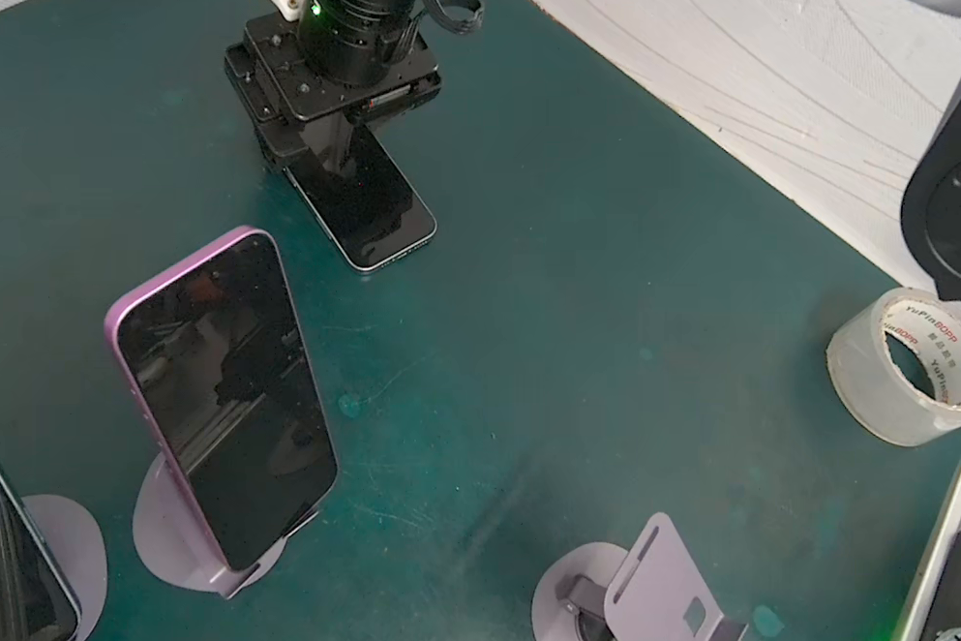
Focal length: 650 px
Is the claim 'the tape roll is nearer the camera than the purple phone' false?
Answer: yes
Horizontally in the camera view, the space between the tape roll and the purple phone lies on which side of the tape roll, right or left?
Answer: left
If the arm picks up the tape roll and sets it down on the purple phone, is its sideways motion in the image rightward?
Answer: no
